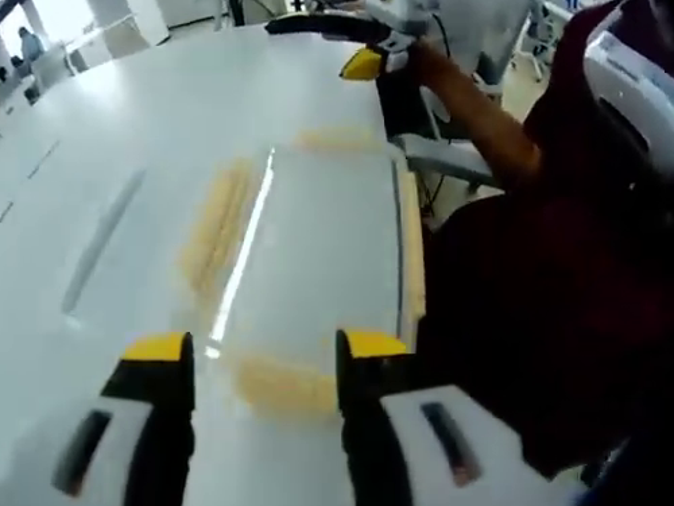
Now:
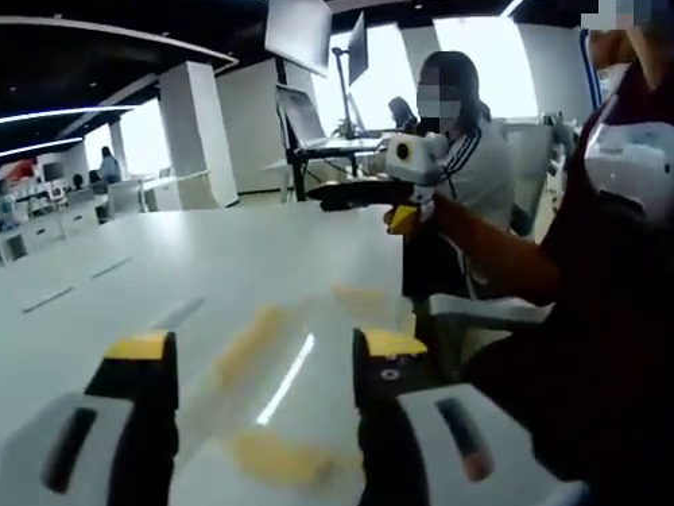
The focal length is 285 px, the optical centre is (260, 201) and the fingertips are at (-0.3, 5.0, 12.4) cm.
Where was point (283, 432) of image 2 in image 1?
[269, 348]
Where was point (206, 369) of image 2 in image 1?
[171, 268]
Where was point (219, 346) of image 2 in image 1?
[178, 229]
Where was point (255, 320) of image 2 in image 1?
[216, 182]
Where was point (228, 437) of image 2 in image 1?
[216, 360]
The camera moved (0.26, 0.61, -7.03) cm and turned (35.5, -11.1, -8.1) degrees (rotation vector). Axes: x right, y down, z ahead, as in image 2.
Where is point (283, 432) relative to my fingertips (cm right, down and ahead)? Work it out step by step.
Same point in image 1: (269, 348)
Lens distortion: too large to triangulate
Estimated depth ≈ 15.0 cm
Right of the camera ≈ 1.6 cm
Down from the camera ≈ 16.2 cm
From the fingertips = (right, down, depth) − fingertips = (1.6, 16.2, 15.0) − (-0.3, 5.0, 12.4) = (1.9, 11.2, 2.6) cm
Would closing now pinch that exact spot? no
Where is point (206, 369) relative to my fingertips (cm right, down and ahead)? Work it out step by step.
Same point in image 1: (171, 268)
Lens distortion: too large to triangulate
Estimated depth ≈ 23.3 cm
Right of the camera ≈ -5.1 cm
Down from the camera ≈ 15.9 cm
From the fingertips = (right, down, depth) − fingertips = (-5.1, 15.9, 23.3) − (-0.3, 5.0, 12.4) = (-4.8, 10.9, 10.9) cm
Would closing now pinch that exact spot? no
